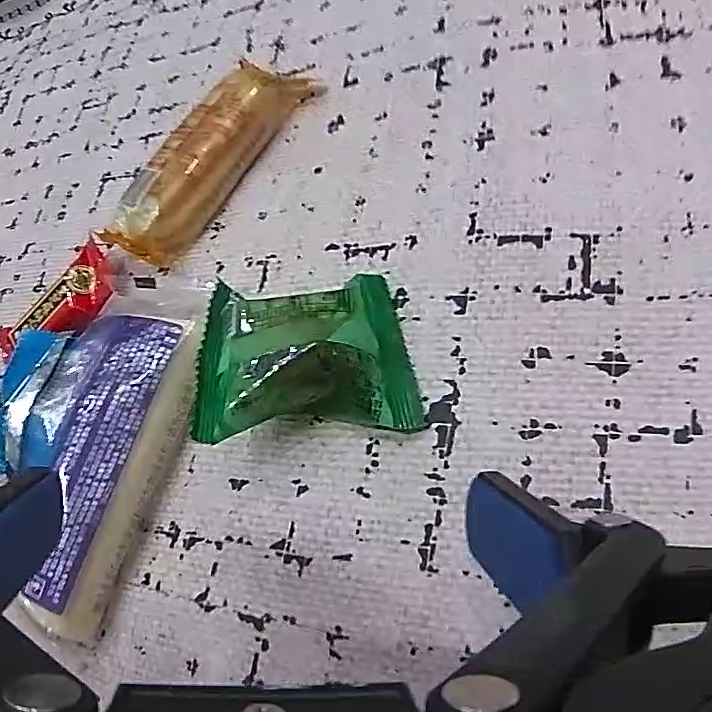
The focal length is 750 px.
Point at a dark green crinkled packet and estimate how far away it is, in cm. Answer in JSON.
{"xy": [301, 361], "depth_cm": 19.8}
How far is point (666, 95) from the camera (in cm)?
20.5
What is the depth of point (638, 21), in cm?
22.3
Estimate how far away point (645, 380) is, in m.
0.171
